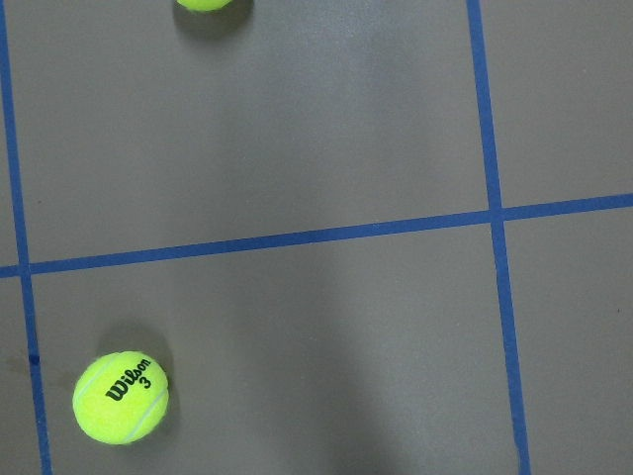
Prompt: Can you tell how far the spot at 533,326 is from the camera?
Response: Approximately 0.36 metres.

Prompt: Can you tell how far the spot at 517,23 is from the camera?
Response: Approximately 0.36 metres.

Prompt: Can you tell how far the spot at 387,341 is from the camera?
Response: Approximately 0.37 metres.

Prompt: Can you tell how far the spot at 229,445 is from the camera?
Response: Approximately 0.38 metres.

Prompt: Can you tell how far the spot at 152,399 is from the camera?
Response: Approximately 0.34 metres.

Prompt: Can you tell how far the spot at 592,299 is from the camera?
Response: Approximately 0.35 metres.

